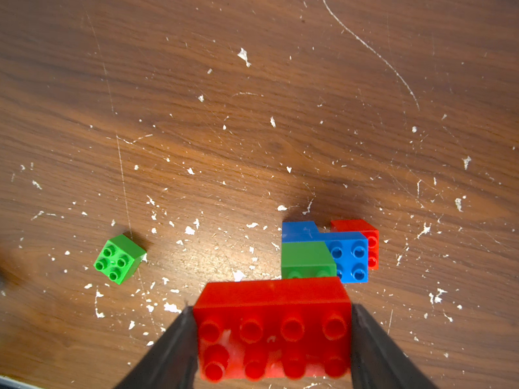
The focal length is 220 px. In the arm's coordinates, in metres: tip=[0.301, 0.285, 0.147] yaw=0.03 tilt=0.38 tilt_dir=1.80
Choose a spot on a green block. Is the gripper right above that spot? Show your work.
Green block: at (121, 255)
Spot straight below the gripper: (268, 320)
Error right in the image ≈ -0.153 m
Error up in the image ≈ -0.015 m (measured in the arm's xy plane; from this camera angle, the point appears above the landing spot)
Image right, in the arm's axes = (cos(yaw), sin(yaw)) = (cos(0.03), sin(0.03)) = (1.000, 0.030)
Image up, in the arm's axes = (-sin(yaw), cos(yaw)) = (-0.030, 1.000)
Move = error right × image right + error up × image up = -0.153 × (1.000, 0.030) + (-0.015) × (-0.030, 1.000) = (-0.153, -0.020) m
Goal = tip + move = (0.301, 0.285) + (-0.153, -0.020) = (0.148, 0.265) m
Distance to move = √((-0.153)² + (-0.020)²) = 0.154 m
Lined up (within 0.02 m)? 0.154 ≥ 0.02, so no
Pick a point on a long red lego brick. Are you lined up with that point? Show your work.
Long red lego brick: at (272, 327)
Spot straight below the gripper: (268, 320)
Error right in the image ≈ 0.002 m
Error up in the image ≈ 0.005 m (measured in the arm's xy plane; from this camera angle, the point appears below the landing spot)
Image right, in the arm's axes = (cos(yaw), sin(yaw)) = (cos(0.03), sin(0.03)) = (1.000, 0.030)
Image up, in the arm's axes = (-sin(yaw), cos(yaw)) = (-0.030, 1.000)
Move = error right × image right + error up × image up = 0.002 × (1.000, 0.030) + 0.005 × (-0.030, 1.000) = (0.002, 0.005) m
Goal = tip + move = (0.301, 0.285) + (0.002, 0.005) = (0.303, 0.290) m
Distance to move = √(0.002² + 0.005²) = 0.005 m
Lined up (within 0.02 m)? 0.005 < 0.02, so yes
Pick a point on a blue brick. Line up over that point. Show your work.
Blue brick: at (346, 245)
Spot straight below the gripper: (268, 320)
Error right in the image ≈ 0.051 m
Error up in the image ≈ 0.012 m
Image right, in the arm's axes = (cos(yaw), sin(yaw)) = (cos(0.03), sin(0.03)) = (1.000, 0.030)
Image up, in the arm's axes = (-sin(yaw), cos(yaw)) = (-0.030, 1.000)
Move = error right × image right + error up × image up = 0.051 × (1.000, 0.030) + 0.012 × (-0.030, 1.000) = (0.051, 0.014) m
Goal = tip + move = (0.301, 0.285) + (0.051, 0.014) = (0.352, 0.299) m
Distance to move = √(0.051² + 0.014²) = 0.053 m
Lined up already (within 0.02 m)? 0.053 ≥ 0.02, so no
